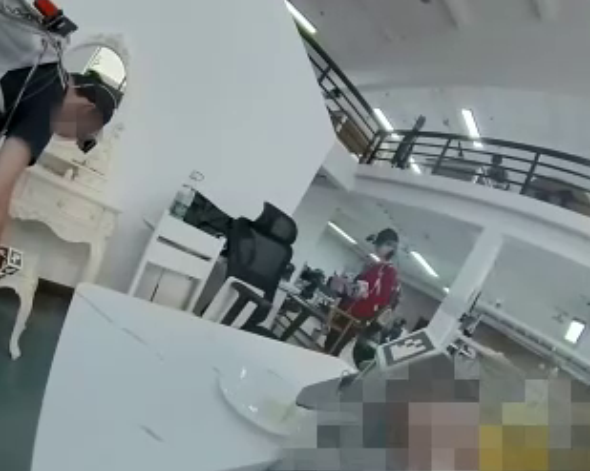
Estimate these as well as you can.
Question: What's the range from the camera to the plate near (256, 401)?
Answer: Depth: 32.1 centimeters.

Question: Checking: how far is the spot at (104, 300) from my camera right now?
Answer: It's about 37.6 centimeters away.

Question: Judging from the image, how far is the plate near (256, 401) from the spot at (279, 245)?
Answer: ~142.9 centimeters

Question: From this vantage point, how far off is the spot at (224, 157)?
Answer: It's 196.9 centimeters away.

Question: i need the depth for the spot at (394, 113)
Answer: 661.8 centimeters, roughly.

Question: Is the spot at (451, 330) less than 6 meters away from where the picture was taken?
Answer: Yes

